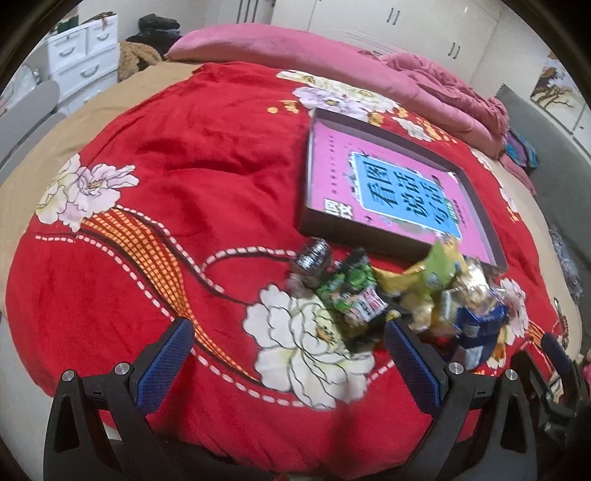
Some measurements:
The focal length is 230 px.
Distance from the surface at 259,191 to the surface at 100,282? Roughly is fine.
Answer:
7 inches
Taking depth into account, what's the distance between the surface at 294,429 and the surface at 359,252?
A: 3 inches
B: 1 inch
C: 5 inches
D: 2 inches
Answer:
C
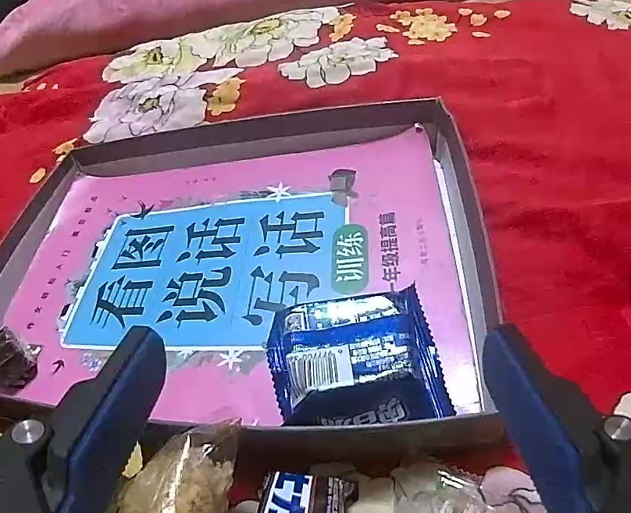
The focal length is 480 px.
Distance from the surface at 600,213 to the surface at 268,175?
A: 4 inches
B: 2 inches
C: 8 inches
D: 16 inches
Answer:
C
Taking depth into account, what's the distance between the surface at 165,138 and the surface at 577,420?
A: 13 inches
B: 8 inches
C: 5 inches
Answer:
A
